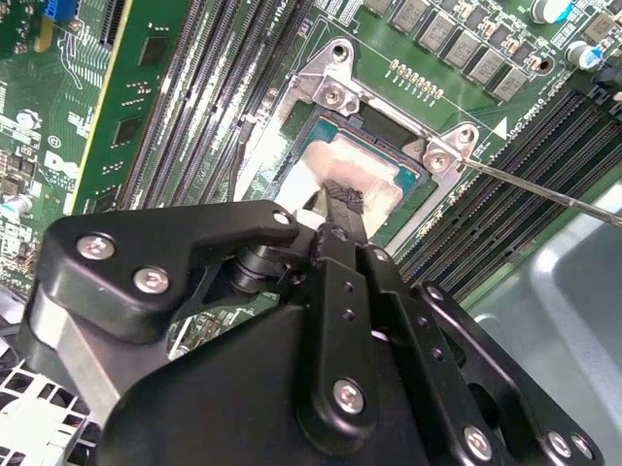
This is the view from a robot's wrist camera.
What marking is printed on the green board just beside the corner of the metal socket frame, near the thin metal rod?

A solid white triangle

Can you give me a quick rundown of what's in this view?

A black multi-jointed gripper is reaching over a green circuit board with a processor socket in the middle. Long dark slots run along both sides of the socket, and a thin metal rod comes in from the right to the socket frame. The metal processor top is partly hidden by the gripper tip.

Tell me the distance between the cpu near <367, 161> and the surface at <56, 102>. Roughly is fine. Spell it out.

Twelve centimetres

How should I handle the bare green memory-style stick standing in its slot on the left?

Hold it by its edges, avoid touching the chips or contacts, and ground yourself first.

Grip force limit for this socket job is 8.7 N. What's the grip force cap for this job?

The grip force is capped at 8.7 N.

